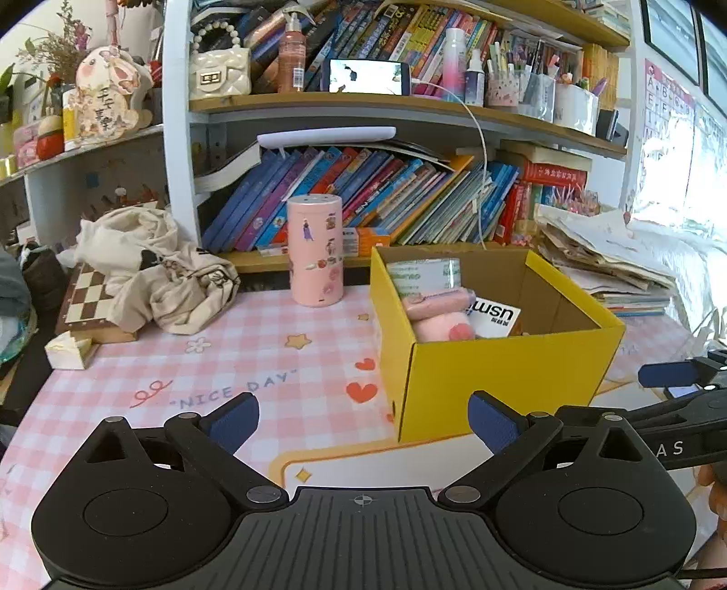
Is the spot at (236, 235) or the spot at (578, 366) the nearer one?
the spot at (578, 366)
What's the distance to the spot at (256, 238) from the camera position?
approx. 62.4 centimeters
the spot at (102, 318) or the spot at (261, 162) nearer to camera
the spot at (102, 318)
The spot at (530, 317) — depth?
approx. 46.8 centimeters
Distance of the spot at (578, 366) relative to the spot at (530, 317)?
approx. 18.2 centimeters
